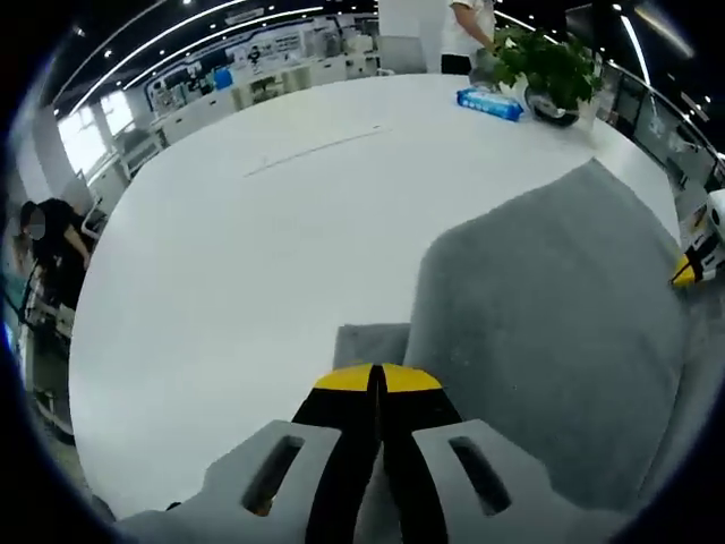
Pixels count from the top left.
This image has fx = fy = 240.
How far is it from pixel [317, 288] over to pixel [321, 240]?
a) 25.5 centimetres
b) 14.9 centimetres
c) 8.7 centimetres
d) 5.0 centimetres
d
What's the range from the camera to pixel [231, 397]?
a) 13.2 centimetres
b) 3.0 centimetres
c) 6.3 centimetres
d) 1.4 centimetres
a
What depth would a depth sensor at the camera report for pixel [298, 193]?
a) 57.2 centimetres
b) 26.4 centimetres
b
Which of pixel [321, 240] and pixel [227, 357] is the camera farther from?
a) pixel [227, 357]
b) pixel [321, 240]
b
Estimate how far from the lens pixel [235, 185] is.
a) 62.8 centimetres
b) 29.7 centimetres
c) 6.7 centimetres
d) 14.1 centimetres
b
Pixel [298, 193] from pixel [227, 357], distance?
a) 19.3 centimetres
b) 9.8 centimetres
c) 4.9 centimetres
a
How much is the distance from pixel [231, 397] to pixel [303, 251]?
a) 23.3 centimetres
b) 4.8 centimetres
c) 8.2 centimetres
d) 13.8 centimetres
d
